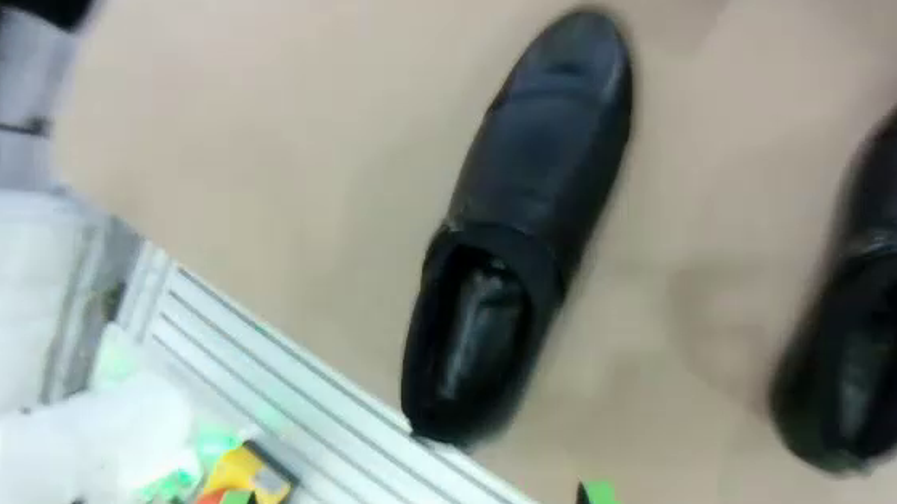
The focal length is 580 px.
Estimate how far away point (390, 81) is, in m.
0.37
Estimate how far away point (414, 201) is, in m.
0.38
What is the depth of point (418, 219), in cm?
37.9
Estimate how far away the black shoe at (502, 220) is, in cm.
30.0
